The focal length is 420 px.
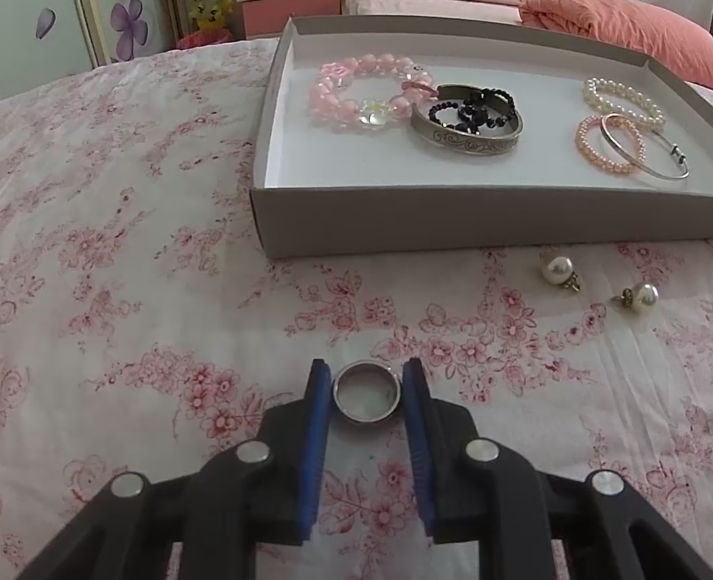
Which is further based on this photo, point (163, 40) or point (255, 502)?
point (163, 40)

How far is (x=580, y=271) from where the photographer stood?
15.8 centimetres

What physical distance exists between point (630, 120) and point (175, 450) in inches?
12.86

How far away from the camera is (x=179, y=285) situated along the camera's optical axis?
6.04 inches

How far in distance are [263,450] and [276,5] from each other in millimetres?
1908

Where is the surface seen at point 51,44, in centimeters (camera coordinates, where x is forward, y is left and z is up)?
(82.0, 91.6, 71.0)

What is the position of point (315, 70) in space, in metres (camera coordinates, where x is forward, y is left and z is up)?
(0.257, 0.029, 0.150)

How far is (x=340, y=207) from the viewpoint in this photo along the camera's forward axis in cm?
13.9

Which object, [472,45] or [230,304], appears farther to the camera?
[472,45]

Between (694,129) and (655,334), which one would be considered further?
(694,129)

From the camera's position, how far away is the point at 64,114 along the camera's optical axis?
255 millimetres

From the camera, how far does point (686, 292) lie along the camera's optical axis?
0.493 ft

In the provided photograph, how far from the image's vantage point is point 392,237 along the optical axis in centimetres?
15.3

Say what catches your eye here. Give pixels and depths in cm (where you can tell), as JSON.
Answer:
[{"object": "pink nightstand", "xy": [291, 9], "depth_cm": 149.6}, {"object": "white pearl bracelet", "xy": [623, 101]}, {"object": "thin silver bangle", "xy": [650, 159]}, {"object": "orange quilt", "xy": [626, 20], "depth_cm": 81.4}, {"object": "pink bead bracelet", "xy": [362, 91]}, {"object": "silver ring", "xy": [367, 391]}]

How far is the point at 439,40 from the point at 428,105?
96mm

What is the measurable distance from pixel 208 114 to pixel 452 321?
195 mm

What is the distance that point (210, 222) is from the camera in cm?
17.4

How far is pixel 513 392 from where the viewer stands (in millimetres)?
128
